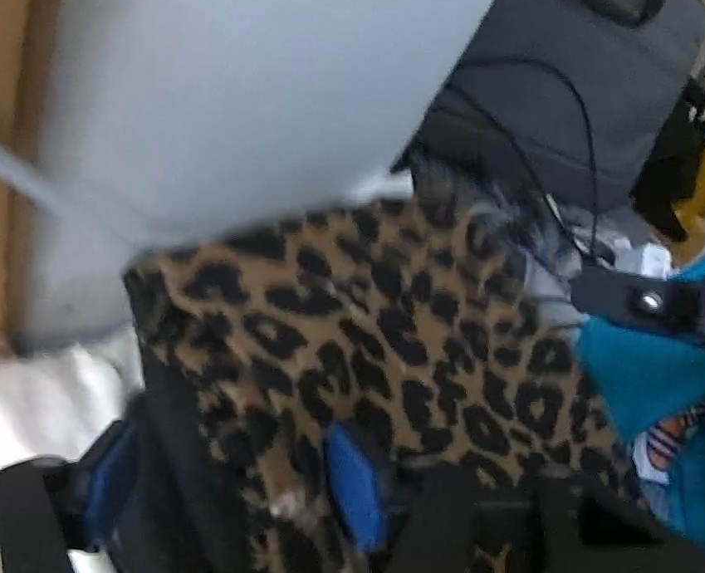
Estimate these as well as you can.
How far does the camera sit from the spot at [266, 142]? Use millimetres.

Estimated at 279 mm.

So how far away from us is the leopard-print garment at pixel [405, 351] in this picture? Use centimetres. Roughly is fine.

About 24 cm.

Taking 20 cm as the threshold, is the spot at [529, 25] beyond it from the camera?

yep

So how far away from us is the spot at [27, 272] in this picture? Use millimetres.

Somewhere near 243 mm.

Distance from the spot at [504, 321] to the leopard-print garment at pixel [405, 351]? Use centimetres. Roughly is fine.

About 8 cm.

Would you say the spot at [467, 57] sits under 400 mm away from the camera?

nope

